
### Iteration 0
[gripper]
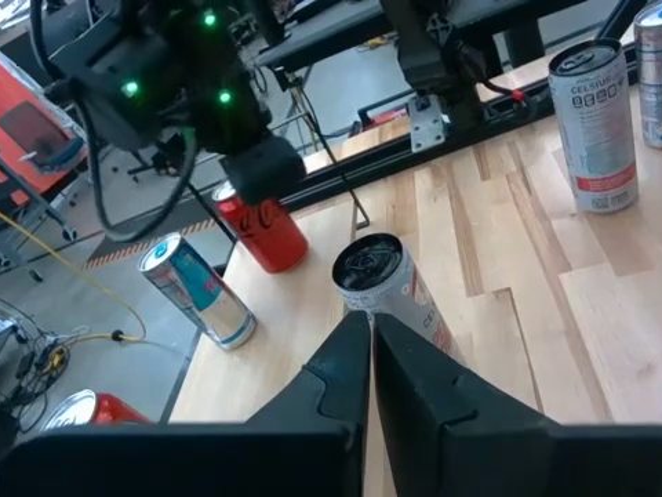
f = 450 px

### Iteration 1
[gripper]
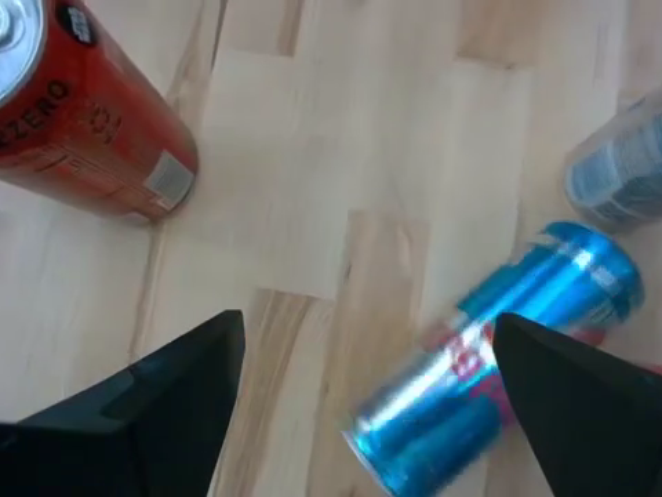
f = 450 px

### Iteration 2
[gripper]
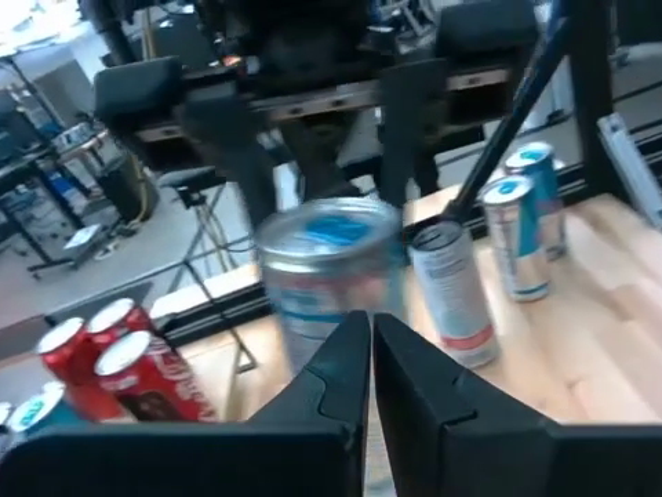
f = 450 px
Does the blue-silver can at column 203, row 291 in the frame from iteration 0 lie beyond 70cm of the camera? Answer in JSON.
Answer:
{"answer": false}
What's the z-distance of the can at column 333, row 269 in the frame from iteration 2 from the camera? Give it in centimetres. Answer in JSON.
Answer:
{"answer_cm": 14.8}
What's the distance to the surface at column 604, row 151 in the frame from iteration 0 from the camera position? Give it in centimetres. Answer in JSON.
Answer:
{"answer_cm": 40.2}
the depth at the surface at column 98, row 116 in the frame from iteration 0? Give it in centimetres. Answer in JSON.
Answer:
{"answer_cm": 29.3}
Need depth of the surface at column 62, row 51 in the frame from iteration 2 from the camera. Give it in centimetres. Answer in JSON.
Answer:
{"answer_cm": 472.0}
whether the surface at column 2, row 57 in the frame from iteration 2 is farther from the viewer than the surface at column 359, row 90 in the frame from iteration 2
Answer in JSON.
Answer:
{"answer": true}
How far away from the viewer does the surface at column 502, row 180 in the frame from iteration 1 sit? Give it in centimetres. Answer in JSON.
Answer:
{"answer_cm": 23.6}
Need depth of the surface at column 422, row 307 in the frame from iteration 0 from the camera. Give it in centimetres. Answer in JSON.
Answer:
{"answer_cm": 32.1}
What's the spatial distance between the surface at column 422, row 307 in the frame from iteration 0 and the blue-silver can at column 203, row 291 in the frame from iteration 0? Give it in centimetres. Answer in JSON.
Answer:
{"answer_cm": 23.3}
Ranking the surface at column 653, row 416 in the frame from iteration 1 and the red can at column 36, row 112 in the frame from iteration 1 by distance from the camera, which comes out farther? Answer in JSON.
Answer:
{"answer": "red can at column 36, row 112 in the frame from iteration 1"}
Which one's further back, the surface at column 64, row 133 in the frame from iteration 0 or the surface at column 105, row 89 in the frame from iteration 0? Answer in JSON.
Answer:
{"answer": "surface at column 64, row 133 in the frame from iteration 0"}
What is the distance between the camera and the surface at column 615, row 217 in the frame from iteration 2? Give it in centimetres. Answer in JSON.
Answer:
{"answer_cm": 56.0}
